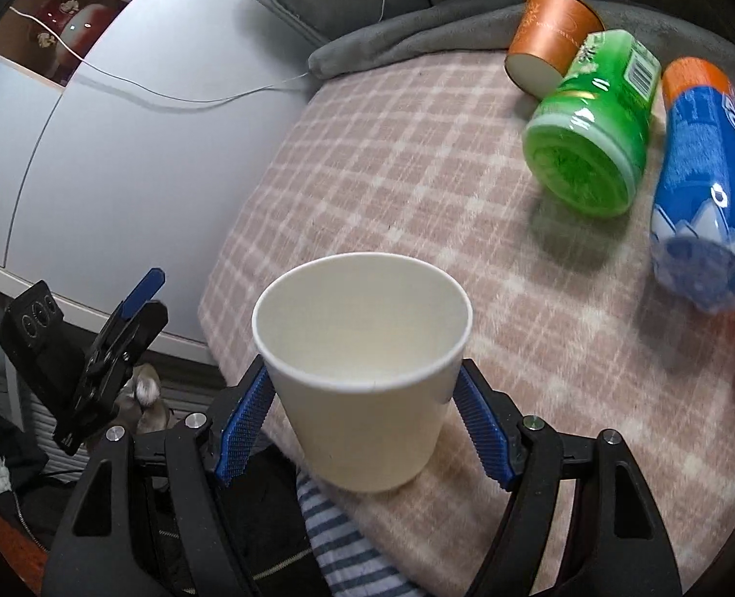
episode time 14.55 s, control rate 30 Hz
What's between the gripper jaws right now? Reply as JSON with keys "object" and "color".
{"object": "cup", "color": "off-white"}

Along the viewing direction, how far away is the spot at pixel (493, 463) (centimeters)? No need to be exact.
7

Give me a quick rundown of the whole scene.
A black gripper with blue pads is at an off-white cup over a pink-beige plaid cloth. A green container, a blue bottle with an orange cap and an orange cup are at the upper right. Another gripper-like device is on the left, in front of a pale smooth panel with a thin white cable.

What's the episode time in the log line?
The episode time is 14.55 s.

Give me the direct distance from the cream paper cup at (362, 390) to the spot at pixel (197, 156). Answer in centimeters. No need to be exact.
50

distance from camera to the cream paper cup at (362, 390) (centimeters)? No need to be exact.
7

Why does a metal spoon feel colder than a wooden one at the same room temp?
Metal conducts heat away from your hand faster than wood does.

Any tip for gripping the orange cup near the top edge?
Squeeze lightly so it doesn't crush.

